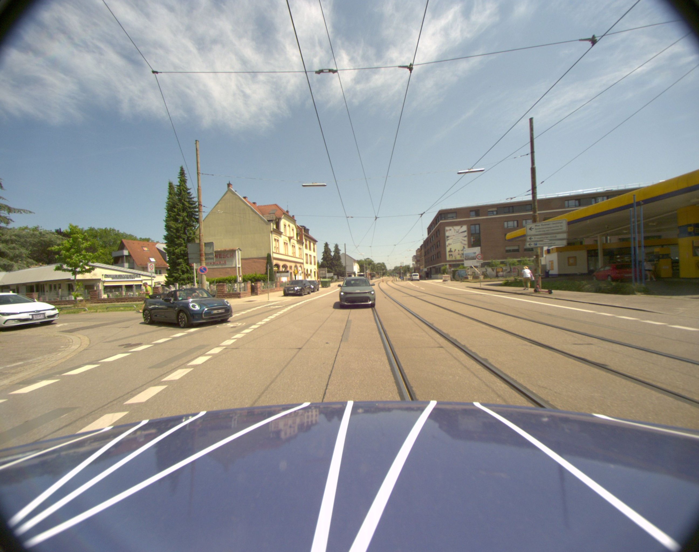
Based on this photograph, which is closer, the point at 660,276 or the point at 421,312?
the point at 421,312

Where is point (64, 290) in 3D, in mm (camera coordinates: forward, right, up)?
(26553, -30974, -1221)

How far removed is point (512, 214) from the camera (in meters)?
57.0

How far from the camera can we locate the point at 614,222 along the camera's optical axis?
1968 cm

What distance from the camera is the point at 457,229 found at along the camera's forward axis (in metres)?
60.4

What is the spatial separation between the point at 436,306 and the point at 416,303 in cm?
150

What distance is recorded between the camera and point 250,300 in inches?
824

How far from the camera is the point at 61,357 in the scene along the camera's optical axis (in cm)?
603

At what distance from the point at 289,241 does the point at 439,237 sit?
39.5 m

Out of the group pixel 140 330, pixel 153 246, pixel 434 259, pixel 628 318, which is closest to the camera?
pixel 628 318

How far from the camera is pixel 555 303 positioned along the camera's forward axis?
1147 cm

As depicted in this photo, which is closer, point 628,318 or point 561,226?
point 628,318

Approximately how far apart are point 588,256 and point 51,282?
61.3 m

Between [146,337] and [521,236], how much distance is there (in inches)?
1205

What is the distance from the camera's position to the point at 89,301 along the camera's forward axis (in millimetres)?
22520

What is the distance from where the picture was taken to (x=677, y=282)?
1480 centimetres

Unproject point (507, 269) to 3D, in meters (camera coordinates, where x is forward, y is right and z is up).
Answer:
(37.13, 23.72, 1.37)

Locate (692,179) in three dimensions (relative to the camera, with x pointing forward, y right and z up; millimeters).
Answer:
(11111, 15473, 4473)

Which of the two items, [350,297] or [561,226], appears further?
[561,226]

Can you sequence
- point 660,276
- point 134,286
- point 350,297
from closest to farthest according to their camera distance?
point 350,297, point 660,276, point 134,286

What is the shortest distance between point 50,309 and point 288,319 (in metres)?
10.1

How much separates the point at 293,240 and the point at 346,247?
32248mm

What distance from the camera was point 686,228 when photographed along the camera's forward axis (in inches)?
594
